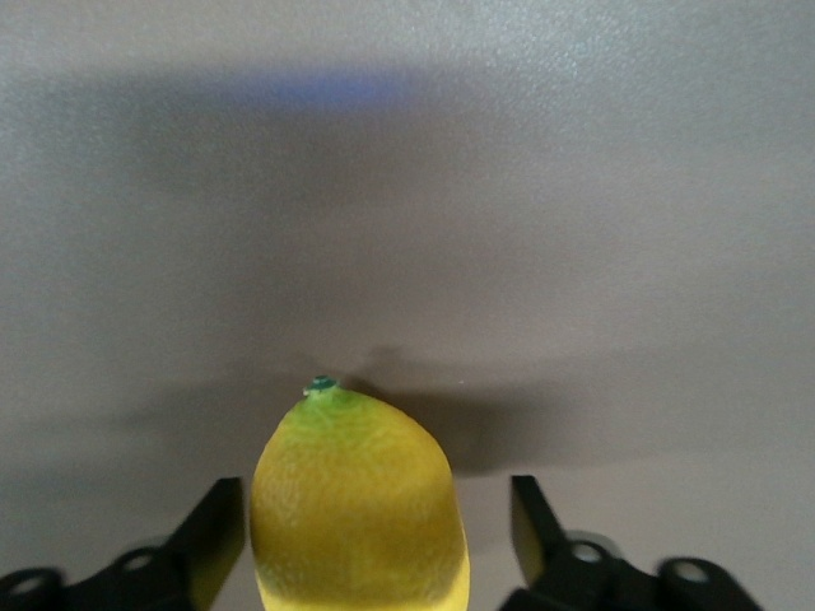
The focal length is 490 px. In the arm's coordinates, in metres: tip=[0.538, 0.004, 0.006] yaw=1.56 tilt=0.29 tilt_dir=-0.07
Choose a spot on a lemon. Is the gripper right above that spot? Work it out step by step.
Lemon: pixel (358, 528)
Going straight down, the gripper lands at: (380, 460)
Offset right in the picture ~ -0.001 m
Offset up in the picture ~ 0.022 m (as if seen from straight overhead; perspective puts the point's pixel below the landing spot)
Picture right, in the arm's axes = (cos(yaw), sin(yaw)) = (cos(1.56), sin(1.56)) = (0.011, 1.000)
Picture up, in the arm's axes = (-sin(yaw), cos(yaw)) = (-1.000, 0.011)
Move = offset right * picture right + offset up * picture up = -0.001 * (0.011, 1.000) + 0.022 * (-1.000, 0.011) = (-0.022, -0.001) m
New position = tip + move = (0.538, 0.004) + (-0.022, -0.001) = (0.516, 0.003) m
Length of the move = sqrt((-0.022)**2 + (-0.001)**2) = 0.022 m
Lined up (within 0.02 m)? 0.022 >= 0.02, so no
